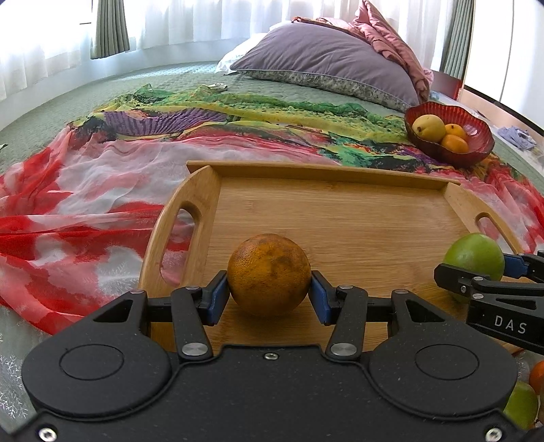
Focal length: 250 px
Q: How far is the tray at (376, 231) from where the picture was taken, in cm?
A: 23.5
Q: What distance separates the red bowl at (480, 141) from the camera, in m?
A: 0.395
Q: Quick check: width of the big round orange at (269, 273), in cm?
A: 4.6
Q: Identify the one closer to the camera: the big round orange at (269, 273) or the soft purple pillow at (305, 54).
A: big round orange
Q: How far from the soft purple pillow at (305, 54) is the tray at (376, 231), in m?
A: 0.757
